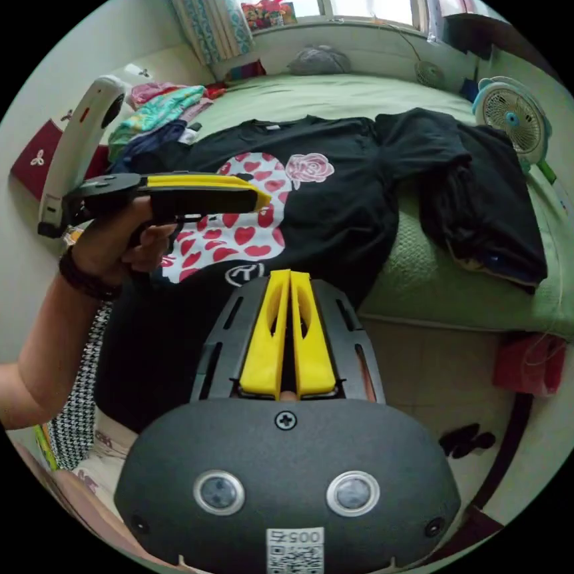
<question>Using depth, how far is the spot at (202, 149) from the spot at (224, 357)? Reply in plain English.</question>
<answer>It's about 0.535 m.</answer>
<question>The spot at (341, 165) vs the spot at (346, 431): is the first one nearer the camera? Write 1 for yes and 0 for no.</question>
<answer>0</answer>
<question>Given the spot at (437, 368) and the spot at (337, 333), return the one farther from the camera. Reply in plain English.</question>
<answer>The spot at (437, 368) sits farther back.</answer>
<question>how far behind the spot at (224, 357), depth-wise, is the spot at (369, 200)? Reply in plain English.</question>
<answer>It's 0.166 m farther away.</answer>
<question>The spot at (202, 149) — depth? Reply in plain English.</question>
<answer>Close to 0.382 m.</answer>
